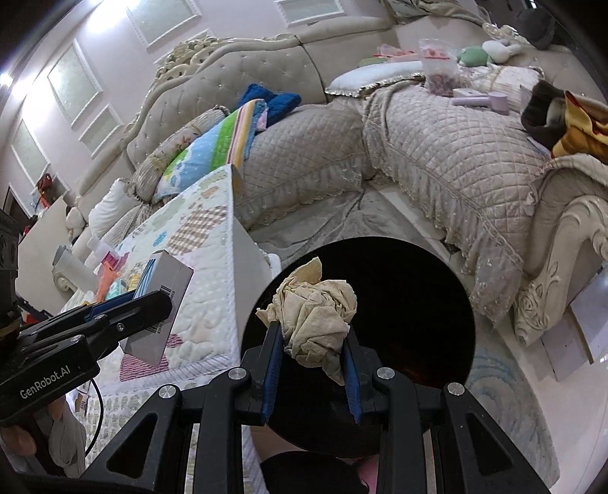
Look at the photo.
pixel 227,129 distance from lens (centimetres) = 90.1
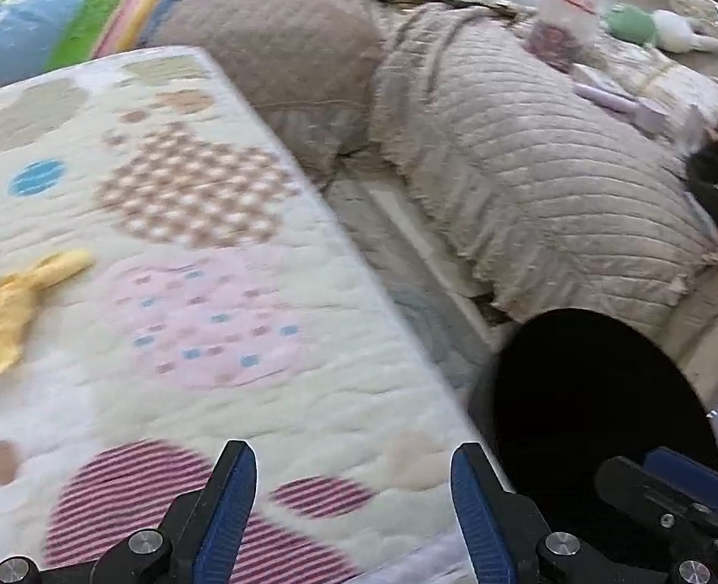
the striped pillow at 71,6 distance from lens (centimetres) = 63.8
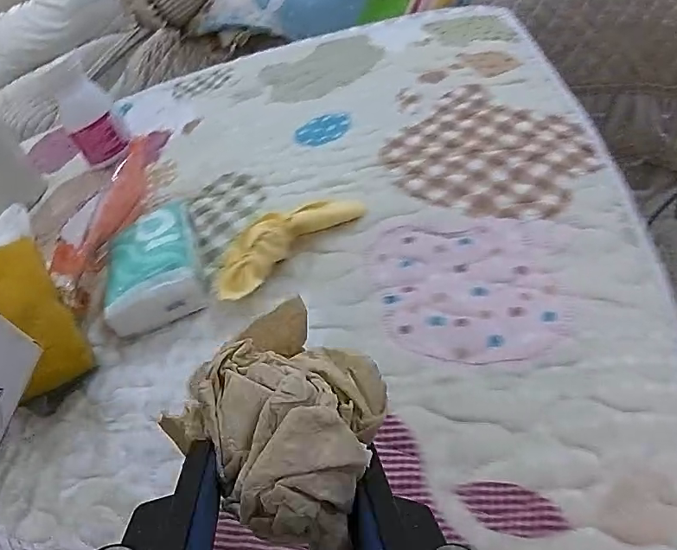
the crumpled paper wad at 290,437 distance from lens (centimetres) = 10.0
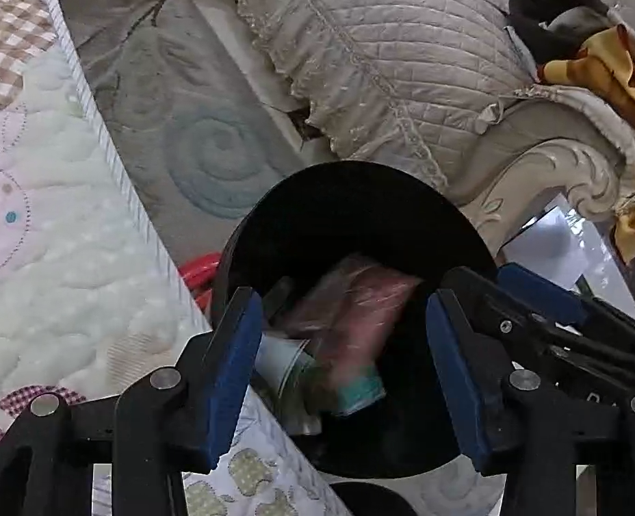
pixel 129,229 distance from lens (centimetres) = 18.2
